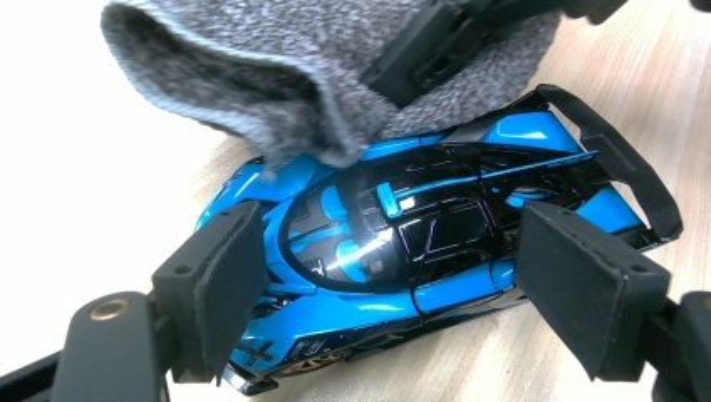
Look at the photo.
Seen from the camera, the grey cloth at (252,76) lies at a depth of 0.106 m.
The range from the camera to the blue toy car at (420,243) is 0.100 m.
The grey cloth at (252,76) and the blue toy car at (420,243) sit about 0.068 m from each other.
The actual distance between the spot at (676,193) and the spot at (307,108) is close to 0.163 m.
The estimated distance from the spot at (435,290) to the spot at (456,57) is 0.074 m.
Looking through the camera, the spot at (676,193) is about 0.157 m away.
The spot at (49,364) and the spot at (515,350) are 0.119 m apart.
